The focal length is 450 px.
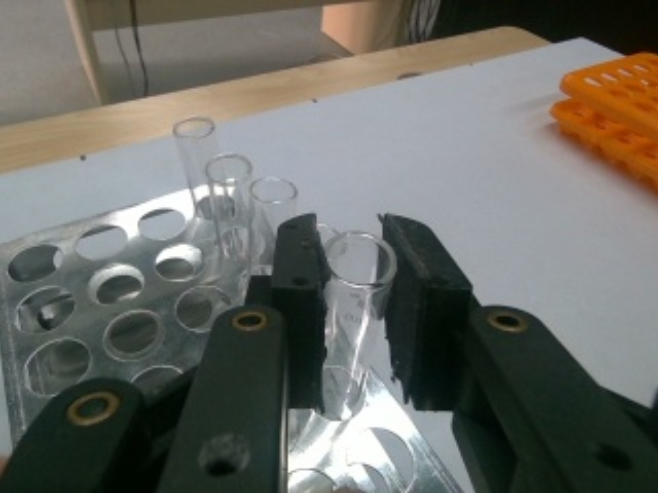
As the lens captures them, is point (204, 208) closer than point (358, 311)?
No

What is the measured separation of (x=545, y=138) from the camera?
1.299 ft

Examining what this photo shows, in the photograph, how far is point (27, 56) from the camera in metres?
1.83

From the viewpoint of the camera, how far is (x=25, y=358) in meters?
0.13

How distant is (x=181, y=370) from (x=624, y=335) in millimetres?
242

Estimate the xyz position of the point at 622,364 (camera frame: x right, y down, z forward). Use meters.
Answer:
(0.153, 0.062, 0.242)

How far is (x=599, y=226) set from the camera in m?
0.32

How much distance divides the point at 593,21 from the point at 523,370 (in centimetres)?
138.9

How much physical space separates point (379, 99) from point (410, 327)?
366 millimetres

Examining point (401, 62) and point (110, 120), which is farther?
point (401, 62)

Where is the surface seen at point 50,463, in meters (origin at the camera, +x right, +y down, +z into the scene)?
(-0.032, 0.025, 0.049)

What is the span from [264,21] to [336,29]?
41.7 cm

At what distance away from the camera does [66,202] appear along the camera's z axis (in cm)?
28.0

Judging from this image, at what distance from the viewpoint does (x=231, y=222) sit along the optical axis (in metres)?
0.18

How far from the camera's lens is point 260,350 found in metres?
0.07

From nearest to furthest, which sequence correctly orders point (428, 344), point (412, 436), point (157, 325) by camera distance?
point (428, 344) < point (412, 436) < point (157, 325)

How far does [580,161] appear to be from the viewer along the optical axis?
37.7 cm
